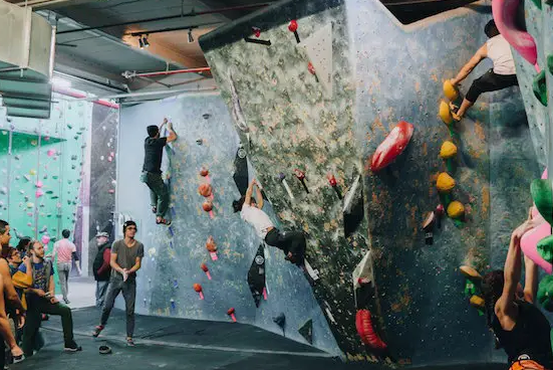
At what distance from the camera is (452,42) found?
206 inches

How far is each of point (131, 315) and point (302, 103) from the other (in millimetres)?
3486

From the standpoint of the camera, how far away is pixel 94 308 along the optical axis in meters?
9.70

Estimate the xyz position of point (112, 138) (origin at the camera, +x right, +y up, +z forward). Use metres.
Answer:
(-4.13, 1.18, 14.45)

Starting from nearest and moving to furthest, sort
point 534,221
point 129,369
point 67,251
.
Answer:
point 534,221 → point 129,369 → point 67,251

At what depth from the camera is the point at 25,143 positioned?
37.3 ft

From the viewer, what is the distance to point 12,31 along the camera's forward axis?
5.48 m

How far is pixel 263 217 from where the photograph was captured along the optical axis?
249 inches

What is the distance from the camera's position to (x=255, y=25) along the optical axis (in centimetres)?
506

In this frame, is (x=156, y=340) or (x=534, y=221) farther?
(x=156, y=340)

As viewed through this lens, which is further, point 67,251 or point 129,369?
point 67,251

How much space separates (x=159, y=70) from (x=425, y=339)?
6.16 meters

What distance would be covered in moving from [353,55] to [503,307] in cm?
250

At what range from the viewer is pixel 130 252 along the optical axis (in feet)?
22.7

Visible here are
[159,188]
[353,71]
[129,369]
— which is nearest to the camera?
[353,71]

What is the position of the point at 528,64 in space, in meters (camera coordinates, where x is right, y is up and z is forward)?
(1.05, 0.50, 2.37)

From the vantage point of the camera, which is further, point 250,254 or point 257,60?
point 250,254

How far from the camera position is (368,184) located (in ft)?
16.3

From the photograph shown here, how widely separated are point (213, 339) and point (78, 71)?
4762 millimetres

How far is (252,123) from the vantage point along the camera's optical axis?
18.5ft

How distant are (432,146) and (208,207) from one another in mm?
4130

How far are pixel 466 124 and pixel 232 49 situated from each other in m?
2.33

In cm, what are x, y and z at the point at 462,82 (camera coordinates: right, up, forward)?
(174, 95, 535)
